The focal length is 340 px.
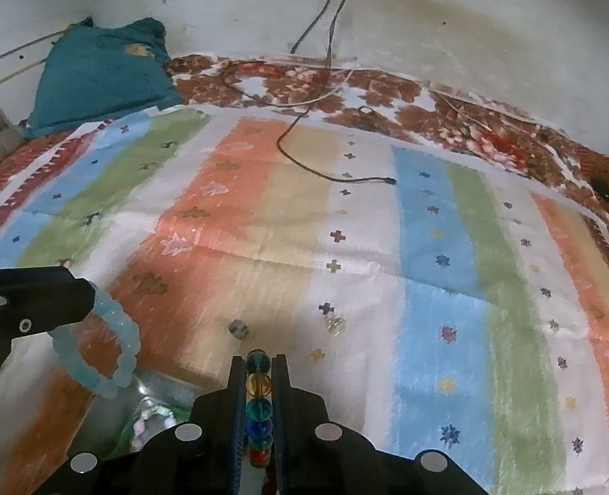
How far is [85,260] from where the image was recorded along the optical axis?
13.85 inches

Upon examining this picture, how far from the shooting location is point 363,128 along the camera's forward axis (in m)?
0.715

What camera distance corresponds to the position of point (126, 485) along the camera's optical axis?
0.170 feet

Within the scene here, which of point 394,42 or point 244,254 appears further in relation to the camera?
point 394,42

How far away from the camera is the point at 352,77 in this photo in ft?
2.843

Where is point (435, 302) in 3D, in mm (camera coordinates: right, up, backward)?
(150, -59, -360)

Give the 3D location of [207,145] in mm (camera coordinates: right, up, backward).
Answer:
(-170, 188, -576)

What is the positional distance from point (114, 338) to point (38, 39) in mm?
1103

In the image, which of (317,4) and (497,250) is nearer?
(497,250)

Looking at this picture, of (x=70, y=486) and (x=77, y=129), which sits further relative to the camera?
(x=77, y=129)

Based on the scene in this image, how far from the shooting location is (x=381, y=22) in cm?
79.8

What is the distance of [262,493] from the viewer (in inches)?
7.89

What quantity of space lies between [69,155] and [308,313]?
577mm

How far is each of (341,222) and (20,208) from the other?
52.4 centimetres

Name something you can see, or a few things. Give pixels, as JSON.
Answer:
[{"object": "multicoloured bead bracelet", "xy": [260, 400]}, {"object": "clear container", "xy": [155, 411]}]

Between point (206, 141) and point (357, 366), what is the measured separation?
48.2 centimetres

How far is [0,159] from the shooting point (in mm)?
523

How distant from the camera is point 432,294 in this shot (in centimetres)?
36.7
